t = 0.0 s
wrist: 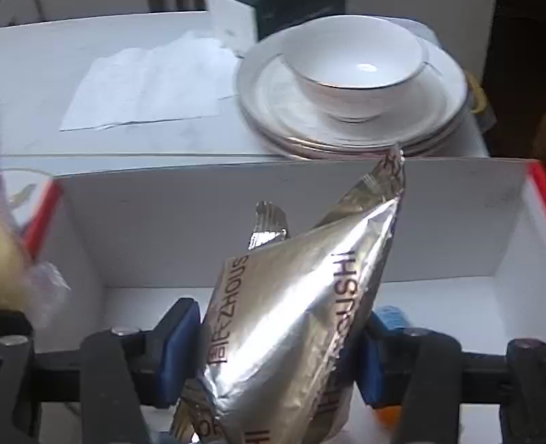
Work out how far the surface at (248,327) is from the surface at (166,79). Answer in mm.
479 mm

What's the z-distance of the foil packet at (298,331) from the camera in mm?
I'd say 111 mm.

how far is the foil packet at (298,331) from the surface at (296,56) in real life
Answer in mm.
I'd say 343 mm.

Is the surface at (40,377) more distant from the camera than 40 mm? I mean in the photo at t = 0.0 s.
yes

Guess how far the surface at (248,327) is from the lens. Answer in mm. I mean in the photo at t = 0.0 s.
About 115 mm from the camera.

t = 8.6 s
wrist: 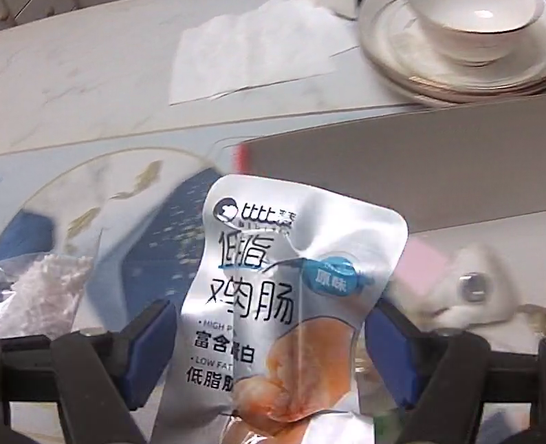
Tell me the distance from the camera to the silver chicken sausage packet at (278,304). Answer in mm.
That's 139 mm.

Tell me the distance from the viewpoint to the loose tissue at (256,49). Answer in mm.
Close to 535 mm.

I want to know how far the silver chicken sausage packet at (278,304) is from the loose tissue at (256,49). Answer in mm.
Roughly 447 mm in a straight line.

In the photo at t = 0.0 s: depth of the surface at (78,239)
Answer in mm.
Depth: 313 mm.

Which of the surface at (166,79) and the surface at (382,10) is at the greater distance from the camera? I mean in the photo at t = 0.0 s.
the surface at (382,10)

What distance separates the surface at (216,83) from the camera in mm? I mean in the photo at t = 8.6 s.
512 mm from the camera.

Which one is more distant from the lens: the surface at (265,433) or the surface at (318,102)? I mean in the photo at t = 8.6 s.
The surface at (318,102) is more distant.

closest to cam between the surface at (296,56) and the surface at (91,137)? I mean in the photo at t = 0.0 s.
The surface at (296,56).

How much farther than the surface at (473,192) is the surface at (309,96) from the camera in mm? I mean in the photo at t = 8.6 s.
That's about 141 mm.

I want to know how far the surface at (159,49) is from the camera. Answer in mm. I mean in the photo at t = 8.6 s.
581 mm from the camera.

